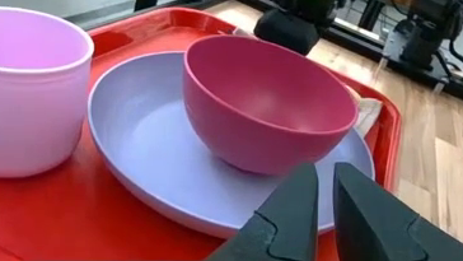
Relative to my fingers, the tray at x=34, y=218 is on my left.
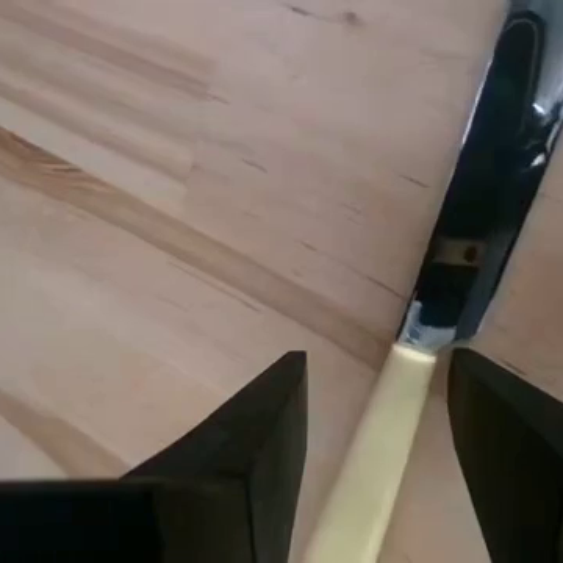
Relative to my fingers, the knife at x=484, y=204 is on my right.
